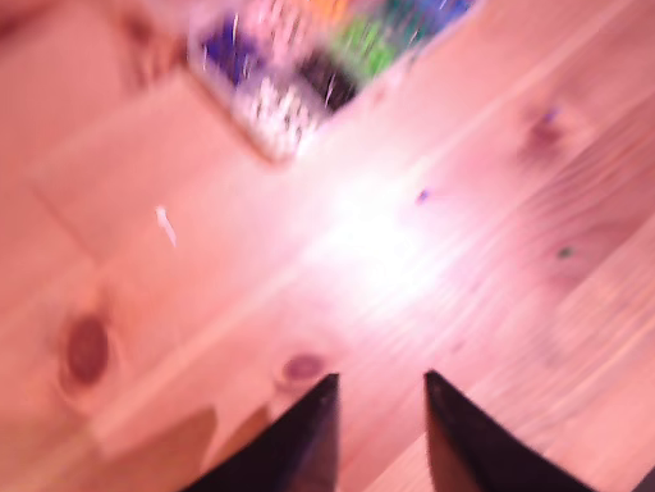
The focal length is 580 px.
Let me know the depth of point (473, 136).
About 268 mm.

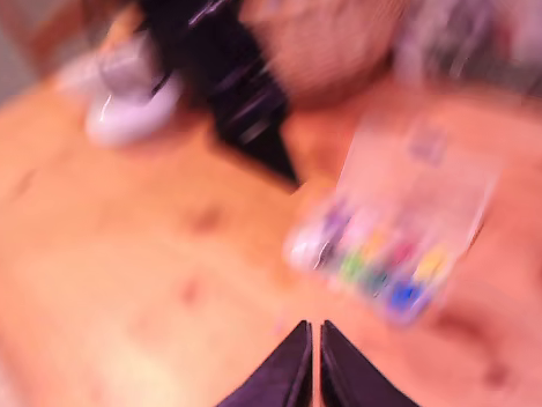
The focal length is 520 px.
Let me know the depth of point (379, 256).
About 396 mm.

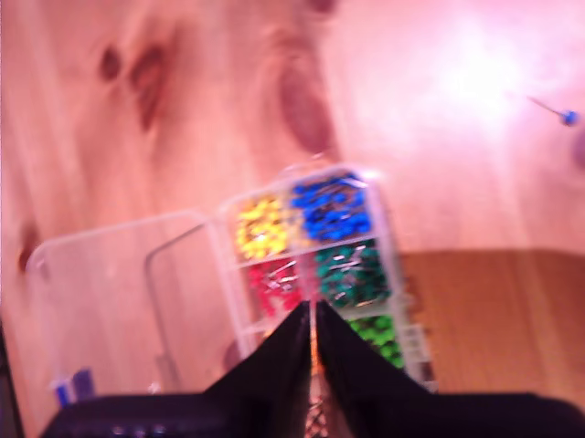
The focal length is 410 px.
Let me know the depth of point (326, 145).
About 157 mm.

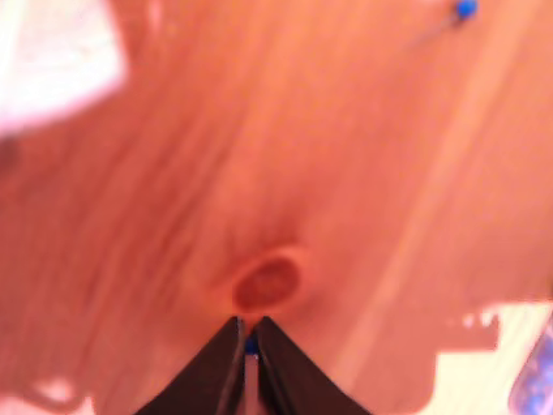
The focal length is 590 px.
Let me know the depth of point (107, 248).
About 124 mm.

